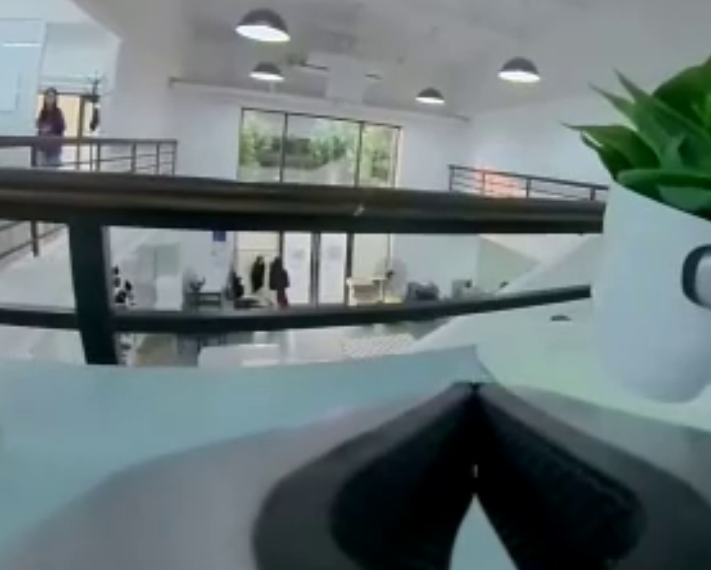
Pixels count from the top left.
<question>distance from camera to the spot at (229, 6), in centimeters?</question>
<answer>487.9 cm.</answer>
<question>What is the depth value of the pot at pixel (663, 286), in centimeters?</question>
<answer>Somewhere near 13.3 cm.</answer>
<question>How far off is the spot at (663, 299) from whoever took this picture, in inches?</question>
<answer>Roughly 5.3 in.</answer>
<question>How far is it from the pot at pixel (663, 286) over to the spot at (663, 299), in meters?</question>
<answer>The distance is about 0.006 m.</answer>
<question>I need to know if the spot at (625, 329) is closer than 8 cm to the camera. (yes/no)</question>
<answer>no</answer>
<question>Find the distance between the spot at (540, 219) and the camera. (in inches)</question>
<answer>29.8 in.</answer>
